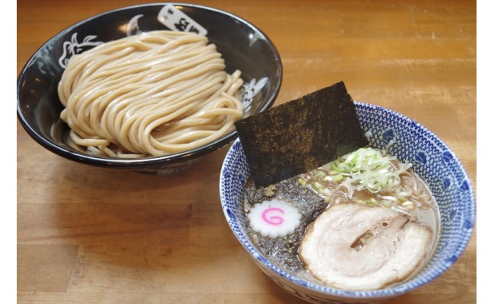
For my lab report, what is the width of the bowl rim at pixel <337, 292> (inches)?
5.4 in.
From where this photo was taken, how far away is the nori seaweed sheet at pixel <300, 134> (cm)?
47.9 cm.
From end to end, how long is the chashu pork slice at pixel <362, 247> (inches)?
3.3 in.
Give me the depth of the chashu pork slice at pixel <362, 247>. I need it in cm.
43.0 cm.
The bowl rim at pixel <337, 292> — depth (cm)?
37.9 cm.
